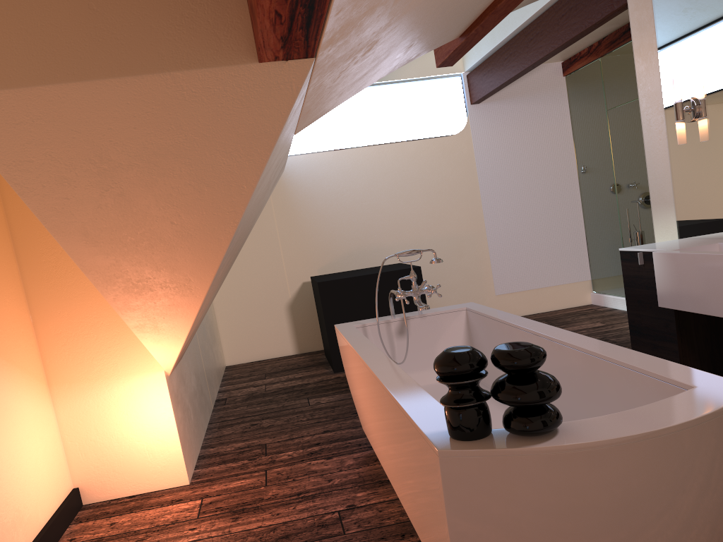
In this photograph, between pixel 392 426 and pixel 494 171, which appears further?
pixel 494 171

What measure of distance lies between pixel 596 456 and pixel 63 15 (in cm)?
147

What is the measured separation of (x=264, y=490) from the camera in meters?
2.99

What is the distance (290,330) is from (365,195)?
152cm

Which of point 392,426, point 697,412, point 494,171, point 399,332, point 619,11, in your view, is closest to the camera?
point 697,412

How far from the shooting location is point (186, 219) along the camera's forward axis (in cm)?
189

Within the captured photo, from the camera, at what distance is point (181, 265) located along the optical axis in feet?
7.03

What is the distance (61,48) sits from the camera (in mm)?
1329

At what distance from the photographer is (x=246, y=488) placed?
3047 mm

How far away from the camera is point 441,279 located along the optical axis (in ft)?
20.9

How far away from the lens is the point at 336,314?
5.11 m

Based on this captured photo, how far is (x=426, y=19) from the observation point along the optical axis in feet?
7.07

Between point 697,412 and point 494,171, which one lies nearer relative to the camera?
point 697,412

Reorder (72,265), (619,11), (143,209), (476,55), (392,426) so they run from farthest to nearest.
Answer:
(476,55)
(619,11)
(72,265)
(392,426)
(143,209)

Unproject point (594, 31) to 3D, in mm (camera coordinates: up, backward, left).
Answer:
(2289, -5410, -2018)

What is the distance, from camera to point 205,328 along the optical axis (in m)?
5.06

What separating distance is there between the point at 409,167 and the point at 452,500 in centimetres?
510

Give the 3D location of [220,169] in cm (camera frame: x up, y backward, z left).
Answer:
(35, -170, 38)

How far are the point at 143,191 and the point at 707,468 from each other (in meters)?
1.58

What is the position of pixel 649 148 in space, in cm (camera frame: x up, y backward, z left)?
(85, -359, -165)

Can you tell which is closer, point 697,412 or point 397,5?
point 697,412

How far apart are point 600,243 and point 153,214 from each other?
17.7ft

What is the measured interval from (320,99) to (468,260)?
447 centimetres
